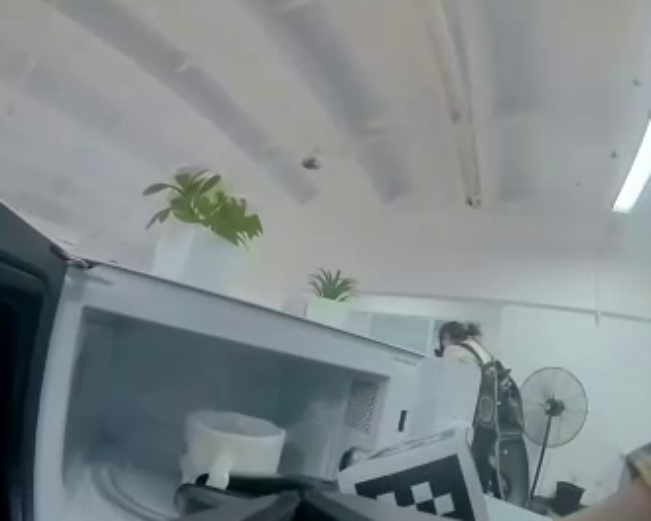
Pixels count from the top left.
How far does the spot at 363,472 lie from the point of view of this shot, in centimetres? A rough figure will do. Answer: That's 11 cm.
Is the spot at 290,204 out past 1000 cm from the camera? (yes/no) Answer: No.
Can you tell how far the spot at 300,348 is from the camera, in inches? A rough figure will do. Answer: 9 in, roughly.
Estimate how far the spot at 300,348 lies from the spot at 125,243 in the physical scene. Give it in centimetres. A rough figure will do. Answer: Straight line: 613 cm.
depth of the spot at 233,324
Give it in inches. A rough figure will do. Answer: Approximately 8 in.
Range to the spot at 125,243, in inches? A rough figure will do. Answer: It's 199 in away.
